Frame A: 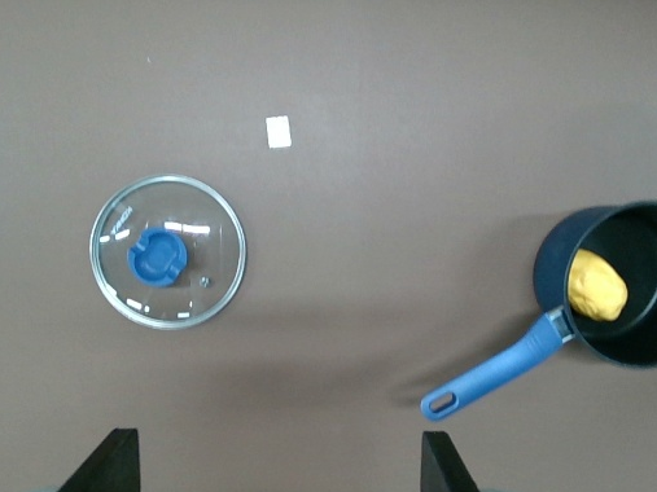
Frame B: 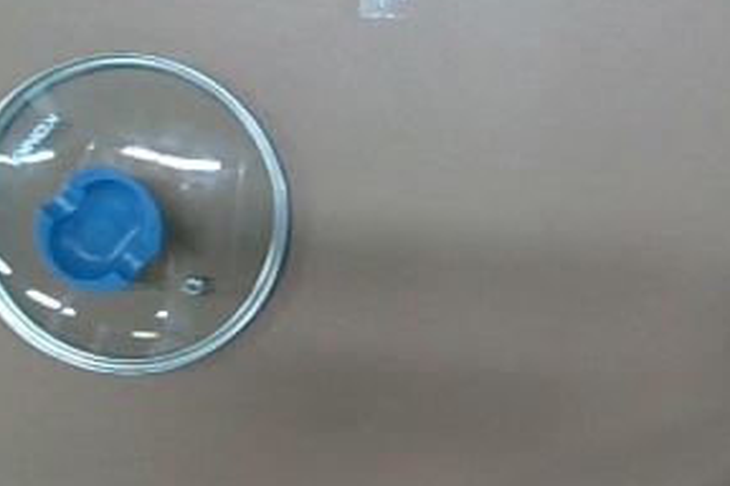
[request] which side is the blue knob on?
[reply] left
